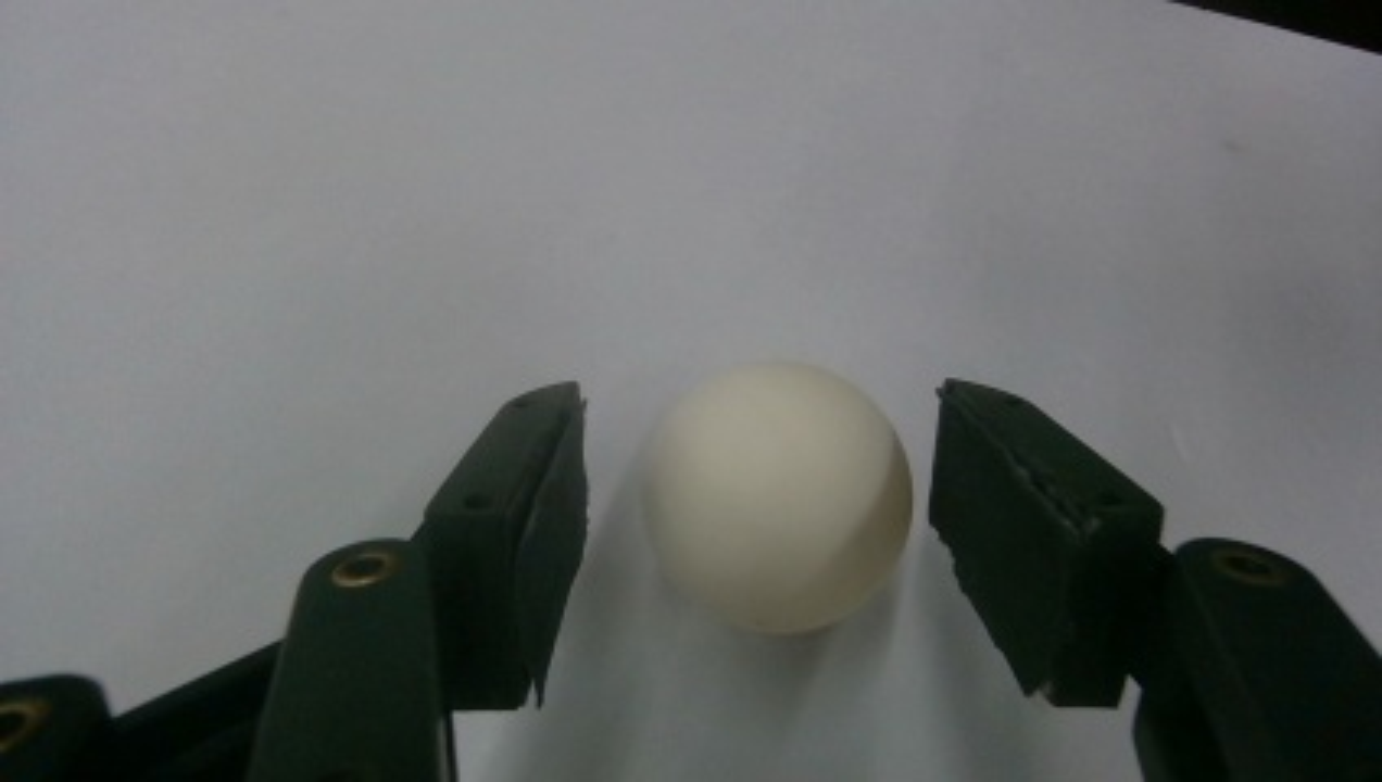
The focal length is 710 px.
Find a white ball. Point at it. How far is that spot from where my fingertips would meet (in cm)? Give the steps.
Where the fingertips would meet: at (751, 438), depth ≈ 11.4 cm
White ball: at (774, 474), depth ≈ 9.5 cm
Forward = object depth - fingertip depth = 9.5 - 11.4 = -1.9 cm
Right of the fingertips ≈ 0.1 cm
Down from the fingertips ≈ 0.4 cm
Distance = √(forward² + right² + down²) = √((-1.9)² + 0.1² + 0.4²) = 1.9 cm
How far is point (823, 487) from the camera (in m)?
0.095
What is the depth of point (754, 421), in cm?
9.8
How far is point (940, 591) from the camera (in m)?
0.125
